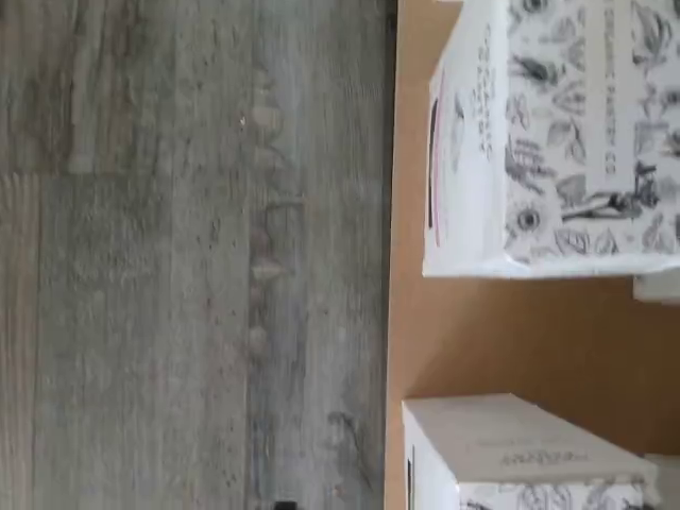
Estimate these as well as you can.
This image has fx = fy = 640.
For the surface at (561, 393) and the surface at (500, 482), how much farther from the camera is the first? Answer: 0.183 m.
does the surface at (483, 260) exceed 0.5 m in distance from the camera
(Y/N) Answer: N.
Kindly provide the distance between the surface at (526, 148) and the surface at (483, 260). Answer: 0.047 m.
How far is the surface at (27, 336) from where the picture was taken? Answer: 0.440 m.
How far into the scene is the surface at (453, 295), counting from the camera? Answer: 0.383 m.
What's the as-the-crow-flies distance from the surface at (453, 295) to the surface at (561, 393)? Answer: 0.085 m.
